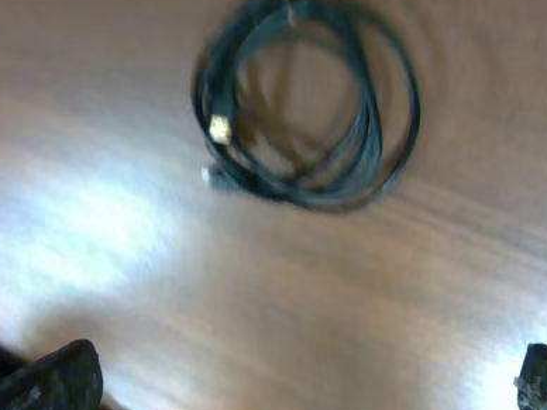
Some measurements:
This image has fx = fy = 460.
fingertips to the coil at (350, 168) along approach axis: 9 inches.
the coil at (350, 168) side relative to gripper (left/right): Right.
